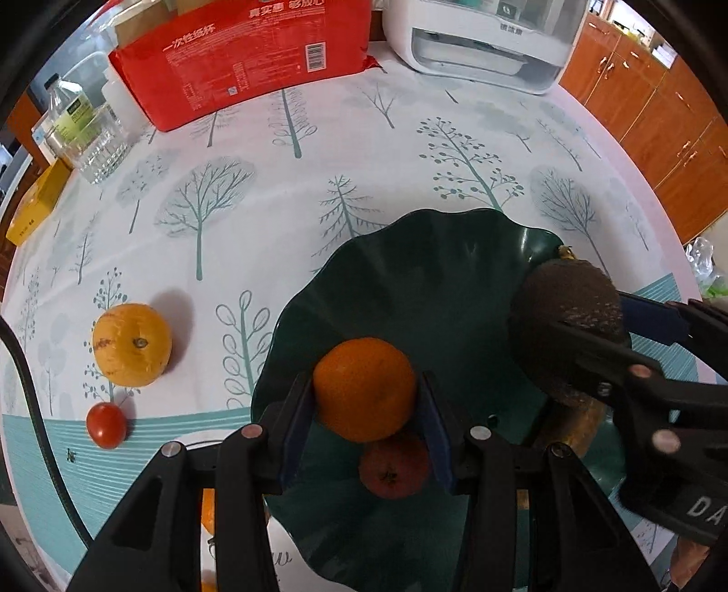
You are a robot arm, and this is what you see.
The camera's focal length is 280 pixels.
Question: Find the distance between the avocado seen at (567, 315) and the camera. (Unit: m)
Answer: The camera is 0.083 metres from the avocado seen at (567, 315).

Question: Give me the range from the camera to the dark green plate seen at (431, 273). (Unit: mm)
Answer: Depth: 154 millimetres.

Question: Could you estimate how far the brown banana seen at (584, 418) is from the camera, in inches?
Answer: Approximately 4.2 inches.

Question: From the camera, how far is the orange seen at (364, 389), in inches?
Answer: 3.9 inches.

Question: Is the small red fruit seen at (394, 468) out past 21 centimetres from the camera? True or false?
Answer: False

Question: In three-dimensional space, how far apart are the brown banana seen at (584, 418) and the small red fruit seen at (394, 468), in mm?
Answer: About 105 millimetres, straight-line.

